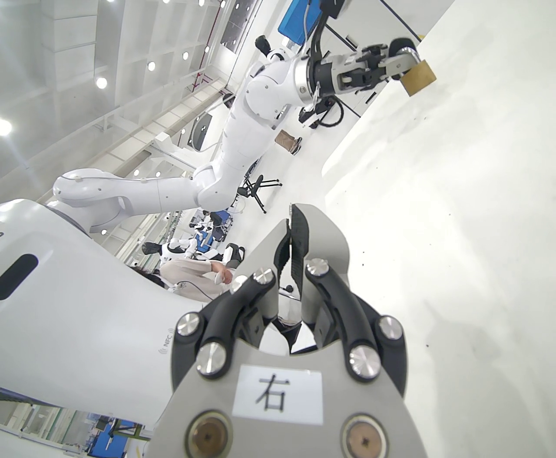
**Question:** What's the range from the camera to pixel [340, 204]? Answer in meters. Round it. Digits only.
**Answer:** 0.42

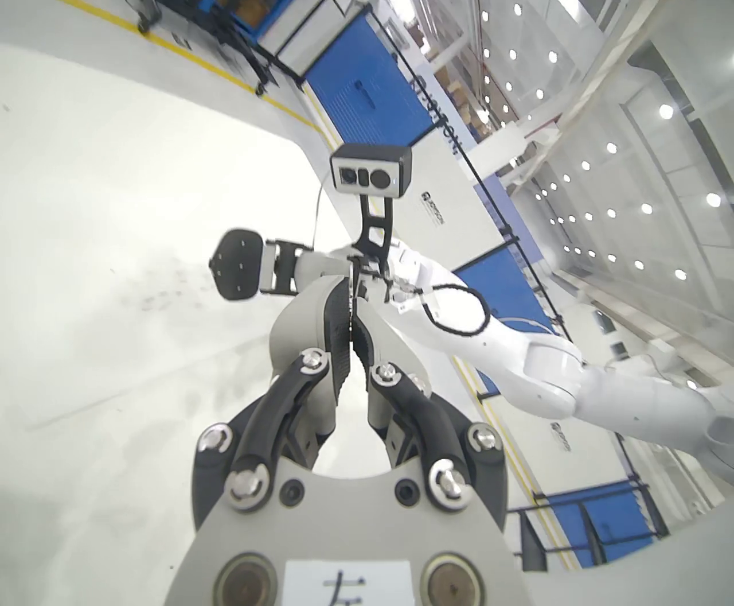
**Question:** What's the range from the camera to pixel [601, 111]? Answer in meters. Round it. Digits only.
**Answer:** 3.83

